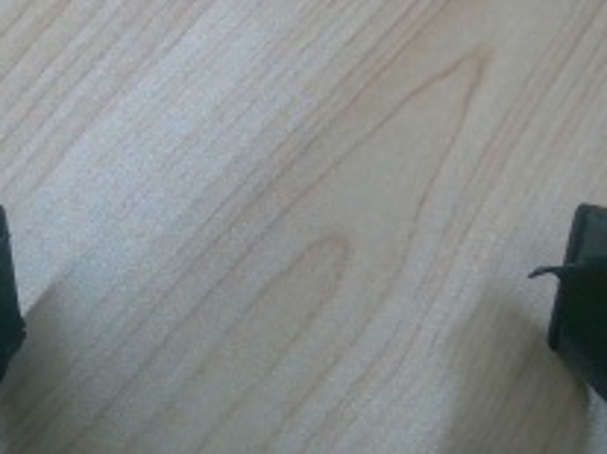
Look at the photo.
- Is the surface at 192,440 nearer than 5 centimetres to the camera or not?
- No.
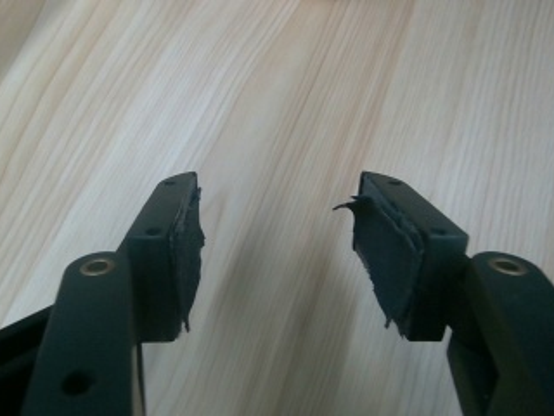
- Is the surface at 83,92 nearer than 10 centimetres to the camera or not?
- No.
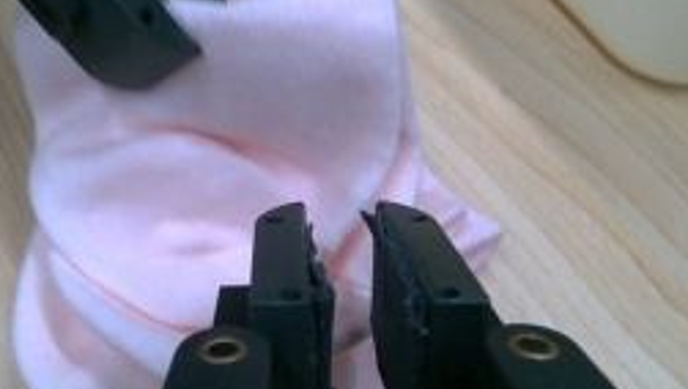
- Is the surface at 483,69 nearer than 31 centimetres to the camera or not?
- Yes.
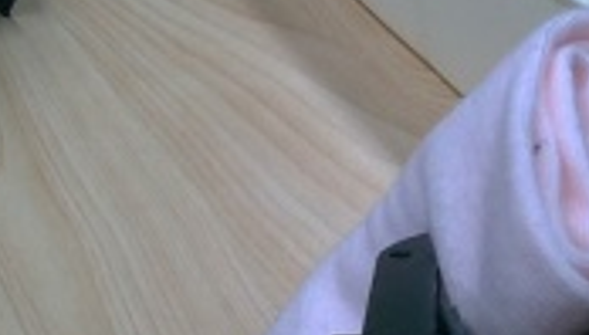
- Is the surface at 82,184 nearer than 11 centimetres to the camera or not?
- No.
